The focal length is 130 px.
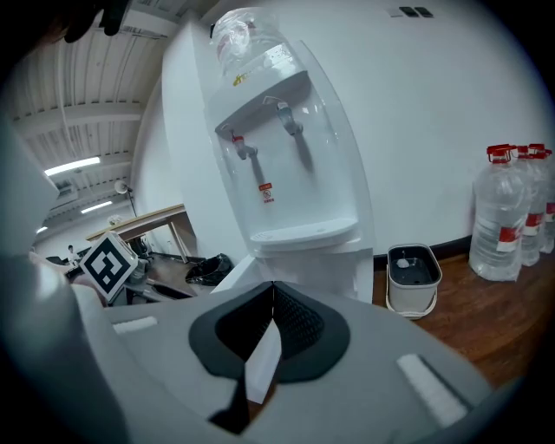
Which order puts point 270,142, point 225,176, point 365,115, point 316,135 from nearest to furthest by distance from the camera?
1. point 316,135
2. point 270,142
3. point 225,176
4. point 365,115

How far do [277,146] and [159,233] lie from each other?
3.054 meters

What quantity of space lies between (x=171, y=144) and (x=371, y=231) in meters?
1.140

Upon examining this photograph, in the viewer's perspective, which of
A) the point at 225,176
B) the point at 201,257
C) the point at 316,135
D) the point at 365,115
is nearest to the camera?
the point at 316,135

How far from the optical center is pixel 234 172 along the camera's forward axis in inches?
11.40

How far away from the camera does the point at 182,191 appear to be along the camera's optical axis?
738mm

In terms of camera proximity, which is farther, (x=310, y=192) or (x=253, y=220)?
(x=253, y=220)

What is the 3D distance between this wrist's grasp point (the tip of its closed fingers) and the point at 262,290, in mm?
18

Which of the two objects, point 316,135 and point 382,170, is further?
point 382,170

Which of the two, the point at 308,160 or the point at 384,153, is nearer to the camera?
the point at 308,160

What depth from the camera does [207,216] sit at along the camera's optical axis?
67.1 centimetres

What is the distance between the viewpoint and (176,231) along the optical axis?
5.076 feet

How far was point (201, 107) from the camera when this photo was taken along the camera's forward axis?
0.467m

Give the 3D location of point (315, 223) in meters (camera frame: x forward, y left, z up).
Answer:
(0.259, -0.077, -0.008)

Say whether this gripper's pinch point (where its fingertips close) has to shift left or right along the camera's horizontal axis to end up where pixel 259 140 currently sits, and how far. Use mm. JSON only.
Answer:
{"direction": "left", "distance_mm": 30}

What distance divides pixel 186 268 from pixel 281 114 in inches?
77.17

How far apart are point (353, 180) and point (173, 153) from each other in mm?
1038

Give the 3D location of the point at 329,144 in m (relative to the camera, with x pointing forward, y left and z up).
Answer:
(0.197, -0.089, 0.128)

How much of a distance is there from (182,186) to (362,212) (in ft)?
3.074

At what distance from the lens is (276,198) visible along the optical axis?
0.281 m

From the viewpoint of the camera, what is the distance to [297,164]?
23.9cm

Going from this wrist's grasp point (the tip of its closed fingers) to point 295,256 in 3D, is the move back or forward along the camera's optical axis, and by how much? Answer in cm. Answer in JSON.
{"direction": "forward", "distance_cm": 16.0}

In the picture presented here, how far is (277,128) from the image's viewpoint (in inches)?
9.09

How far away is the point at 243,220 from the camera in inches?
12.19

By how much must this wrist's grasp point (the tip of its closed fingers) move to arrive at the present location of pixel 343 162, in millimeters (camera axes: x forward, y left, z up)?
(79, -113, 144)

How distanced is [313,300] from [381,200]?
1.888 feet

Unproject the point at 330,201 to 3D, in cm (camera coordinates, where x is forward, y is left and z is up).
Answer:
(23.2, -10.0, 3.3)
